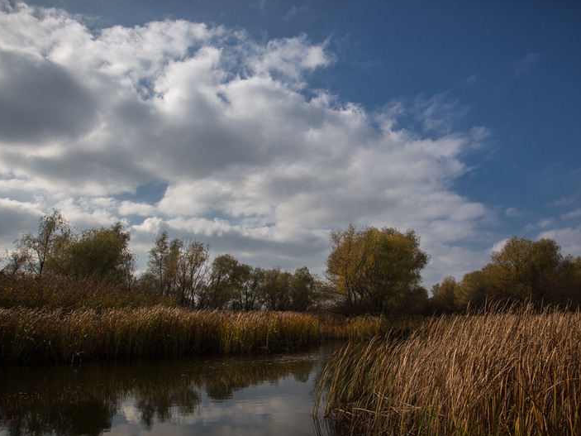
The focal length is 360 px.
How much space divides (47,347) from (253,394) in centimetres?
746

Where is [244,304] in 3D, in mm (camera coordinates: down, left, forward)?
(14232, 7324, 59517)

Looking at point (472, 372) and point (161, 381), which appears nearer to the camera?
point (472, 372)

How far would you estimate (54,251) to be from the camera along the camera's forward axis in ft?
148

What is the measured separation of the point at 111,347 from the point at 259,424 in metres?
9.12

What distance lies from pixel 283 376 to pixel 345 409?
203 inches

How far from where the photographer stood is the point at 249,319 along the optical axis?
17.2 m

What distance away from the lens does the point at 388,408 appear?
16.5 feet

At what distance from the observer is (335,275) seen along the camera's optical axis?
124ft

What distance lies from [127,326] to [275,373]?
6082mm

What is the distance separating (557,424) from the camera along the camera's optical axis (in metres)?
3.04

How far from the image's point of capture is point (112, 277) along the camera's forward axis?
4177cm

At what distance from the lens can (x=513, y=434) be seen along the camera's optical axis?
357cm

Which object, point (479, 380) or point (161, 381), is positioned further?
point (161, 381)

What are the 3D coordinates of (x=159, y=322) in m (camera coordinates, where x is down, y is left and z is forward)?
(4.22, 5.19, 14.93)

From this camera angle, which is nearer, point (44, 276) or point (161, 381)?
point (161, 381)

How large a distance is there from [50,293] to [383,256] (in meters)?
29.6

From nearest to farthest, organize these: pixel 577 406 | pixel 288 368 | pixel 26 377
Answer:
pixel 577 406 < pixel 26 377 < pixel 288 368

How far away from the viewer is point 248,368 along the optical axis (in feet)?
40.8

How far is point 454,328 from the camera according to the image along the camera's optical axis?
6.95m

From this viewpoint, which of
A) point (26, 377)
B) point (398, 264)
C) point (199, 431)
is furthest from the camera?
point (398, 264)

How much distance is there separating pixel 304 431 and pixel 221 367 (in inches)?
272

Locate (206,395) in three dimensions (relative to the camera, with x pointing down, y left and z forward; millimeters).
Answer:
(4123, 1927, 8550)
